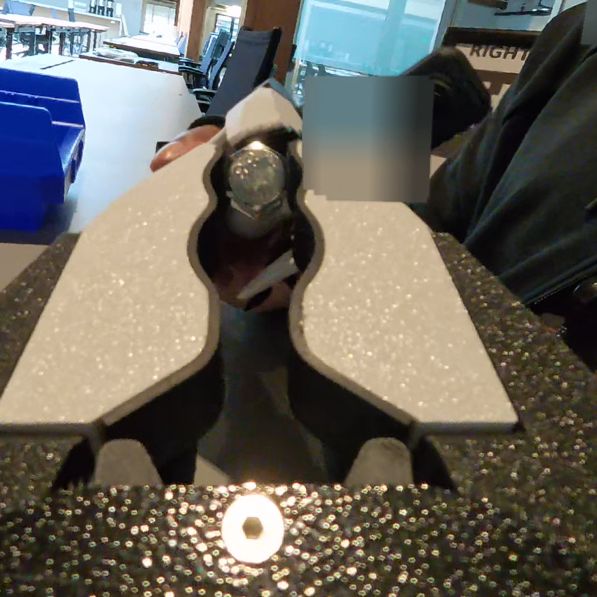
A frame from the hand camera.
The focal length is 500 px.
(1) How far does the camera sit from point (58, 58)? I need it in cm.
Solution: Somewhere near 227.8 centimeters.
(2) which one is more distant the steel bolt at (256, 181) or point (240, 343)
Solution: I think point (240, 343).
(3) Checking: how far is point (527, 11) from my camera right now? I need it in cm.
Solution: It's roughly 451.8 centimeters from the lens.
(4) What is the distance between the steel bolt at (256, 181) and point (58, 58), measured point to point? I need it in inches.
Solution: I'd say 108.7 inches.
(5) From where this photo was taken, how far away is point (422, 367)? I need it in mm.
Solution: Approximately 77 millimeters.
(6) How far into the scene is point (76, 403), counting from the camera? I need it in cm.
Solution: Maybe 6.8 centimeters.
